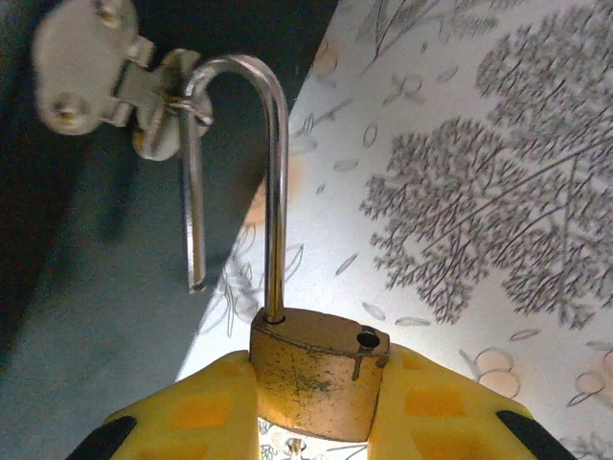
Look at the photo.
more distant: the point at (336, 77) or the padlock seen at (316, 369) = The point at (336, 77).
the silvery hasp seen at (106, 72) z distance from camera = 5.9 centimetres.
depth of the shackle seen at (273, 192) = 7.8 centimetres.
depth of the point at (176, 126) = 7.6 centimetres.
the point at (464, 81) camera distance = 11.4 centimetres.
